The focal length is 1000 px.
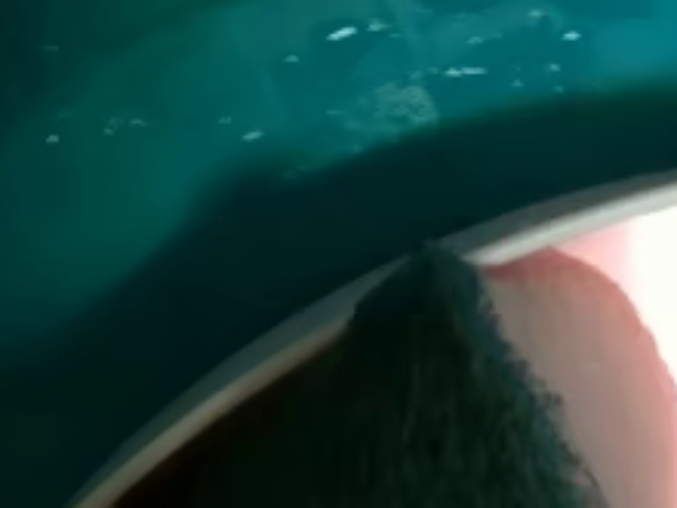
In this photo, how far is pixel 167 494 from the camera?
0.277ft

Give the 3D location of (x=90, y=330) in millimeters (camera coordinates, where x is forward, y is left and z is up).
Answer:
(96, 24, -7)

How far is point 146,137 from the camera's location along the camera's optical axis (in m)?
0.09

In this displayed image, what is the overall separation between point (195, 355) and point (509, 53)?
42 millimetres

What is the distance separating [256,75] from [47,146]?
20 mm

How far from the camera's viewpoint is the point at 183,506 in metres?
0.08

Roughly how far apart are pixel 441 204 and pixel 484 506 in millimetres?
33

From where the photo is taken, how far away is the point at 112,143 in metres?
0.09

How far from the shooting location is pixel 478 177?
9.9 centimetres

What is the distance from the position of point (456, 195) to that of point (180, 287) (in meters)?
0.03

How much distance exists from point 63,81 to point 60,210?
1.2 centimetres

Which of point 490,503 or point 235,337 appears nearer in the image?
point 490,503

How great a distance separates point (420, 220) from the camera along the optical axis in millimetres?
99

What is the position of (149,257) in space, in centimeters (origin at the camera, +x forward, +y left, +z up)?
(9.4, 1.8, 0.0)

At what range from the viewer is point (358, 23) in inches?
3.55

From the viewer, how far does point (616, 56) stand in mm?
98

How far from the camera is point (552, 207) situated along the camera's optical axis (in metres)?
0.10

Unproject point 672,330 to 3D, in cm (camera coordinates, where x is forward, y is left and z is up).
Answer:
(10.5, -3.3, -0.7)
